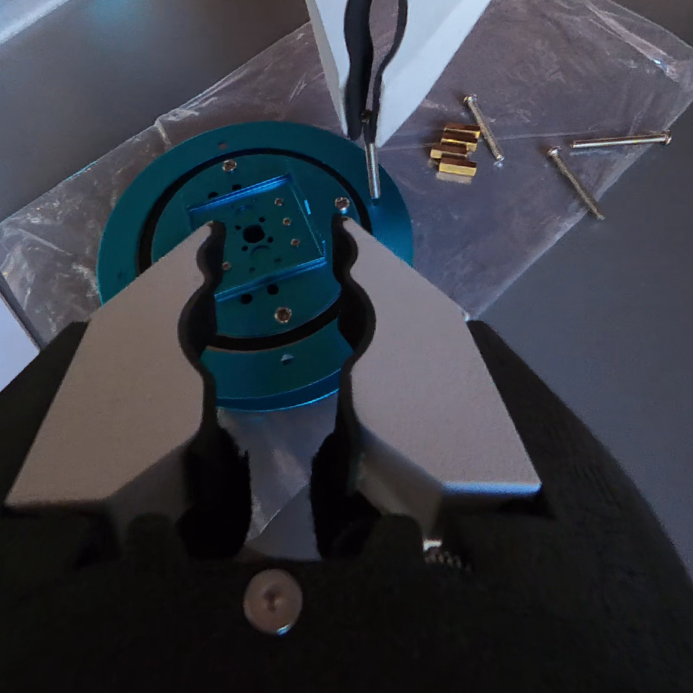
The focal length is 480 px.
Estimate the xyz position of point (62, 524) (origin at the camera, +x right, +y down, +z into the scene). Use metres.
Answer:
(-0.036, 0.022, 0.061)

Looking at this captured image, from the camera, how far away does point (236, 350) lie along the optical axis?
16.2 cm

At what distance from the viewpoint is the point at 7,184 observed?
8.01 inches

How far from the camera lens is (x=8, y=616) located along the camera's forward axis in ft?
0.162

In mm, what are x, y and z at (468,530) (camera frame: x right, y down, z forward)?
(15, 22, 68)

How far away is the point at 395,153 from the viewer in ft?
0.691

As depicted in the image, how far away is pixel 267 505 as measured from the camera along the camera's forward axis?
0.165 meters

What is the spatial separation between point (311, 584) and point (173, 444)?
1.09 inches

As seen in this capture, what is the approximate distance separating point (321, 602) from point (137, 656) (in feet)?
0.061

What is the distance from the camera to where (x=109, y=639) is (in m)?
0.049

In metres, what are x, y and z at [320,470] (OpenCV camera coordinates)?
(-0.011, 0.039, 0.169)

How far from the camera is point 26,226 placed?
0.195m

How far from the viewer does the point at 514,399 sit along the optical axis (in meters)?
0.084

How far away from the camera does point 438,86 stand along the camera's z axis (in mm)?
223
